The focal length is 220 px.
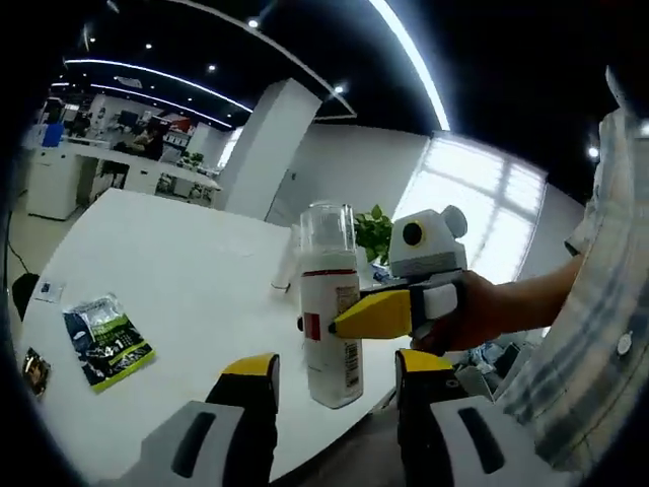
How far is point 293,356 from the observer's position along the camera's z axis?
1.101ft

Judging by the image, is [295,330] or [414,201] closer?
[295,330]

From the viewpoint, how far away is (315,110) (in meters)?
2.68

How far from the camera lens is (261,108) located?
239.8 cm

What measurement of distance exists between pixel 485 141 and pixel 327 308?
3.12 meters

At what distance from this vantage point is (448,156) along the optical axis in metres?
2.29

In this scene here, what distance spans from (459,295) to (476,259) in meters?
2.41

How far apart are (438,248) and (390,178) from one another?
2845 millimetres

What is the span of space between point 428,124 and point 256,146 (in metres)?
2.41

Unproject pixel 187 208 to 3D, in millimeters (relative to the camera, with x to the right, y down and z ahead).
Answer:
(-693, -224, 813)

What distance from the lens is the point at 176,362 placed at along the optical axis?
0.20 metres

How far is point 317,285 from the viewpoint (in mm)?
110

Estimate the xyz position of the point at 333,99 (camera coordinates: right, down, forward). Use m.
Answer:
(-0.029, -2.471, 2.736)

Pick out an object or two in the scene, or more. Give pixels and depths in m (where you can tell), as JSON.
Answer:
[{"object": "plant", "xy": [373, 230], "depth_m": 1.143}, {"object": "green packet", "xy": [103, 340]}, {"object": "white bottle", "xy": [329, 317], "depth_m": 0.107}, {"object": "white table", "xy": [173, 275], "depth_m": 0.360}]

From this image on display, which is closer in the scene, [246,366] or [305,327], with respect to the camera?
[246,366]

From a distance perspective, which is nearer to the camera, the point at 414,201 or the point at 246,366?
the point at 246,366

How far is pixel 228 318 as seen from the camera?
0.34 meters

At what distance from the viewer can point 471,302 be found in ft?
0.55
